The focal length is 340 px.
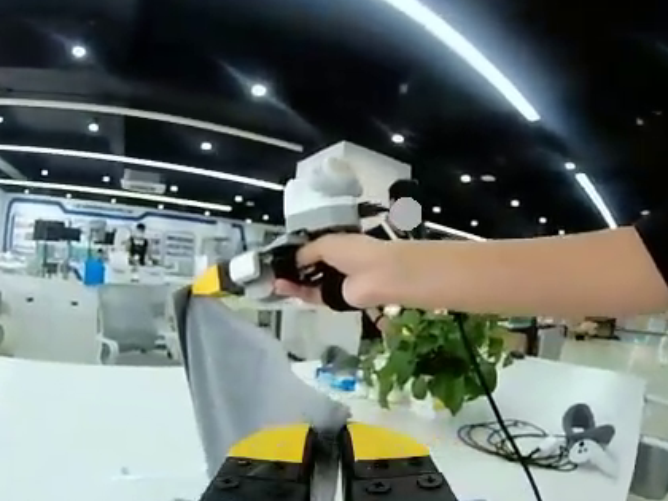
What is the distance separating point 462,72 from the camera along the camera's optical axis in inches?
99.02

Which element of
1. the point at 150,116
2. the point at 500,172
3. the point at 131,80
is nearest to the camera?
the point at 131,80

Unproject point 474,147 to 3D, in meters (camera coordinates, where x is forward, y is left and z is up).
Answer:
(3.703, -1.688, 1.273)

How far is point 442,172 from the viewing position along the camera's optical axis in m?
4.482

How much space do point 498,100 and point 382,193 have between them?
169.0 cm

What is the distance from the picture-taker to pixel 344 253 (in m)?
0.279

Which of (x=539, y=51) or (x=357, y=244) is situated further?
(x=539, y=51)

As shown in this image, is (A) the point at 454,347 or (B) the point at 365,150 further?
(B) the point at 365,150

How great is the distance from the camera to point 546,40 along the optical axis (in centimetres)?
178.8

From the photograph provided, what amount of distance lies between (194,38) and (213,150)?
8.073ft

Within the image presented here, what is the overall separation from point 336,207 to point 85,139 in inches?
210.32

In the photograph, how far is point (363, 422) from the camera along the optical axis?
762mm

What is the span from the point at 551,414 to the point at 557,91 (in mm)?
2841

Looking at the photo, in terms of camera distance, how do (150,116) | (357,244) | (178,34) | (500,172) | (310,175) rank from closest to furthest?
1. (357,244)
2. (310,175)
3. (178,34)
4. (150,116)
5. (500,172)

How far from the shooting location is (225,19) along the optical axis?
2.080 m

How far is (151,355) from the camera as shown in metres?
2.095

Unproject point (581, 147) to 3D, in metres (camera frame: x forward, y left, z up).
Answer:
(3.031, -2.870, 1.270)

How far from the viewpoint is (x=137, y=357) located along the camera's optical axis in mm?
2004

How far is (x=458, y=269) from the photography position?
23.1cm

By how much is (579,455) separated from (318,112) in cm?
361.0

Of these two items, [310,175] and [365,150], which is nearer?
[310,175]

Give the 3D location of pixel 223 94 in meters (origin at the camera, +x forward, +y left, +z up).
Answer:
(3.122, 1.151, 1.635)

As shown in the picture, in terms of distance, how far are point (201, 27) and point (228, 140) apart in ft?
7.393
